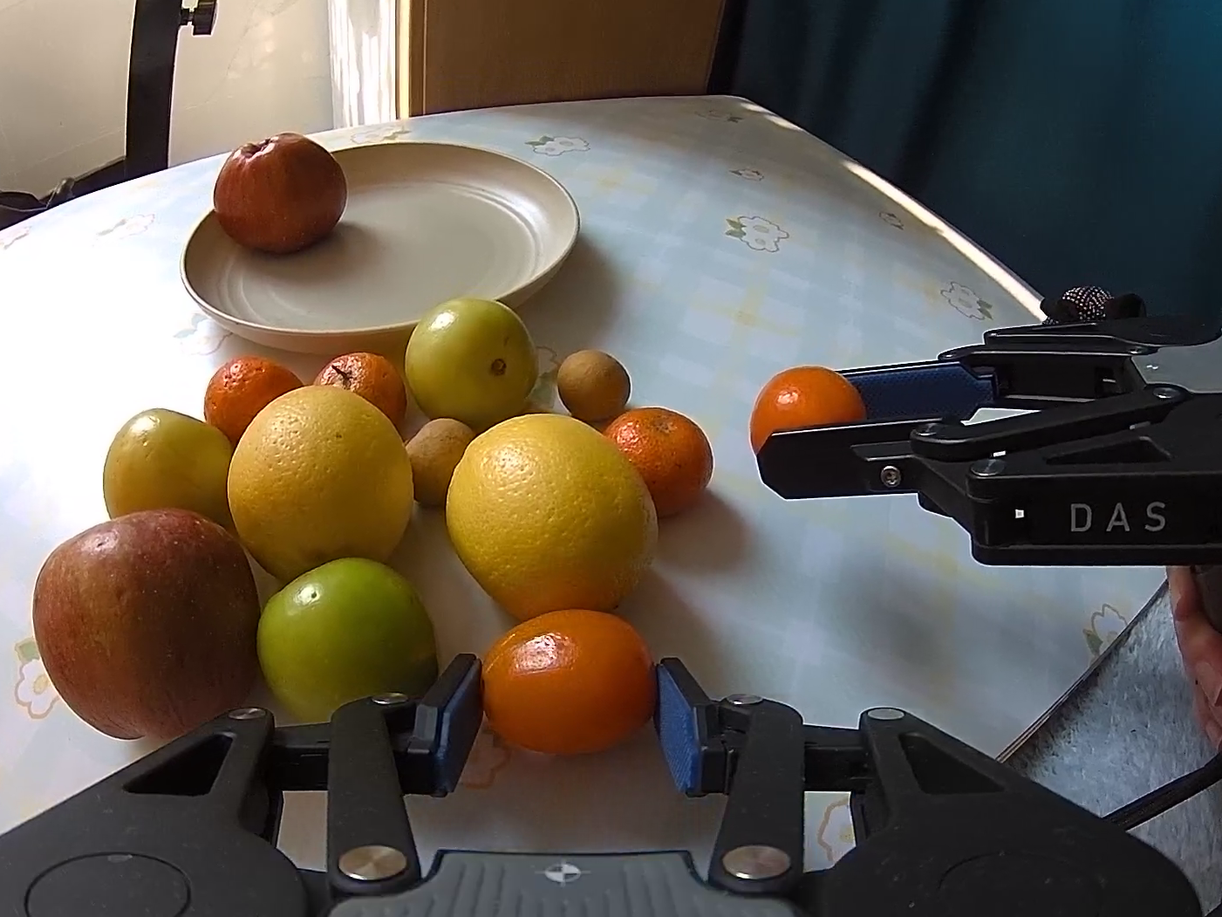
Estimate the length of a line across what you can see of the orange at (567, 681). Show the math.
Actual size ≈ 3.3 cm
Edge pixels: (562, 611), (574, 753)
Size in the image = √((574 − 562)² + (753 − 611)²) = 143 px
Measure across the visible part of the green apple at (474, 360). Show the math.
Actual size ≈ 4.4 cm
Edge pixels: (411, 392), (528, 335)
Size in the image = √((528 − 411)² + (392 − 335)²) = 130 px
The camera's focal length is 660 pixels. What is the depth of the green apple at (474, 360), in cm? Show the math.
Depth = focal length × actual size ÷ size in the image = 660 × 4.4 ÷ 130 = 22.3 cm
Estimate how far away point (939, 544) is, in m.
0.228
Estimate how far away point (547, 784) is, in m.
0.166
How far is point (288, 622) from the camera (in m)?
0.141
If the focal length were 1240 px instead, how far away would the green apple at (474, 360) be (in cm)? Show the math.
Depth = focal length × actual size ÷ size in the image = 1240 × 4.4 ÷ 130 = 42.0 cm
